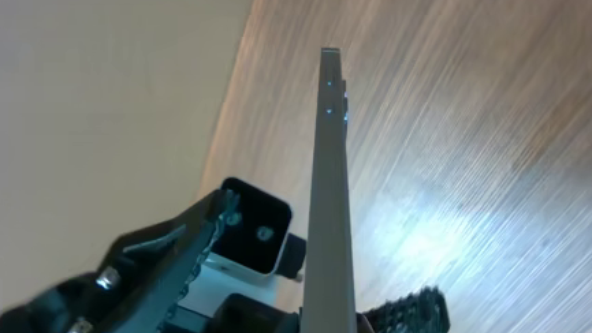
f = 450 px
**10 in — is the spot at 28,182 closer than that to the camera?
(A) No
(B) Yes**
A

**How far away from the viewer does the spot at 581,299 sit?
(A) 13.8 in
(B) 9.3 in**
A

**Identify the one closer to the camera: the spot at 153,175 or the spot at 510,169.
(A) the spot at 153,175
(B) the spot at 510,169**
B

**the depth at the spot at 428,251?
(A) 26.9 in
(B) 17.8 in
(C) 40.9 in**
B

